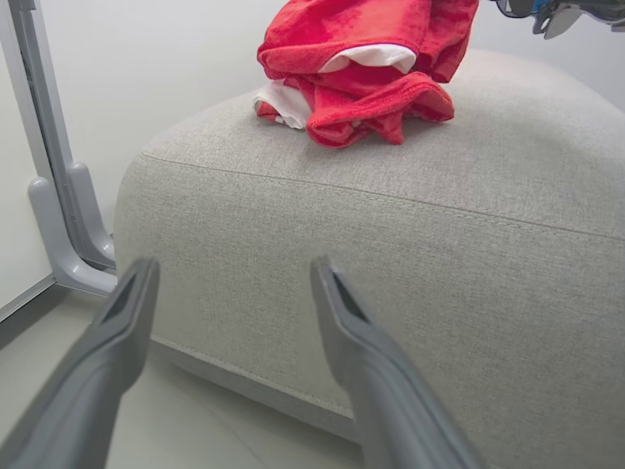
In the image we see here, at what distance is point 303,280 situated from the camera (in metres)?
0.33

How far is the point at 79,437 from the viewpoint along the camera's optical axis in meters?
0.06

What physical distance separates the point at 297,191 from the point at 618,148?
26.0 centimetres

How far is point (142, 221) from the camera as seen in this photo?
1.267 feet

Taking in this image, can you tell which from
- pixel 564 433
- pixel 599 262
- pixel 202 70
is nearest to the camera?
pixel 599 262

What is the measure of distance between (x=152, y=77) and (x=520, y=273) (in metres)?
0.73

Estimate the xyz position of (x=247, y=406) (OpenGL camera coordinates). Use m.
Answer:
(-0.087, -0.232, -0.521)

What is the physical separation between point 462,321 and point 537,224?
82 millimetres

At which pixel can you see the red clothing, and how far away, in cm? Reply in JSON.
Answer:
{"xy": [368, 67], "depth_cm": 33.1}

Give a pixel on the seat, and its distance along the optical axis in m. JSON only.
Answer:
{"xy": [457, 245], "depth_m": 0.296}

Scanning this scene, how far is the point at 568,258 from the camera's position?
0.920 ft

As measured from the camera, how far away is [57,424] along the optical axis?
0.181 feet

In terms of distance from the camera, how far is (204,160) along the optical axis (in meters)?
0.37

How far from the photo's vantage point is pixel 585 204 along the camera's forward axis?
0.29 m

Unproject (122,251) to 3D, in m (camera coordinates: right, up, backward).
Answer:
(-0.213, -0.019, -0.419)

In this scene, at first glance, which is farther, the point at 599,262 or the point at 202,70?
the point at 202,70

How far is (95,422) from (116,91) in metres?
0.73

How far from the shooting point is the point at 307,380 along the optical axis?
0.38m

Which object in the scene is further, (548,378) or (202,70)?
(202,70)
